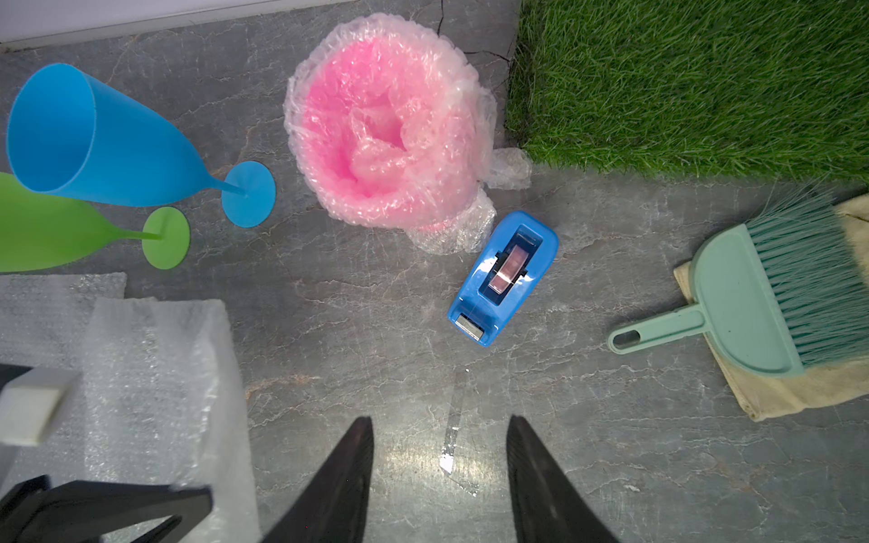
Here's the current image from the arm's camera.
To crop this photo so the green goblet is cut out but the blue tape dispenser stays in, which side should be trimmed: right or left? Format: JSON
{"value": "left"}
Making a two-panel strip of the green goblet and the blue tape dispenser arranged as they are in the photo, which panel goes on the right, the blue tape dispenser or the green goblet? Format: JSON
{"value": "the blue tape dispenser"}
